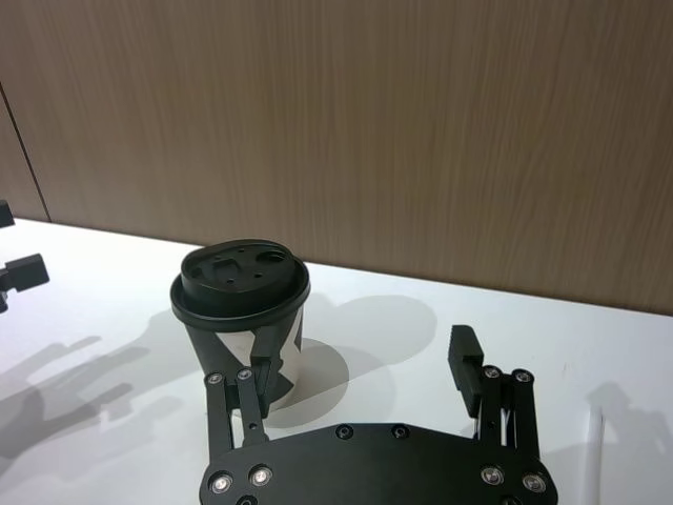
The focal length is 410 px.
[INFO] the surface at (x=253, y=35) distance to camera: 15.0 inches
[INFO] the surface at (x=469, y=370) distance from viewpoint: 6.0 inches
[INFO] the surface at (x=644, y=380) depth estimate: 12.4 inches
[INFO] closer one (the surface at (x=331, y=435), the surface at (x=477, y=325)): the surface at (x=331, y=435)
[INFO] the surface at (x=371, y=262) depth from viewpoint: 18.1 inches
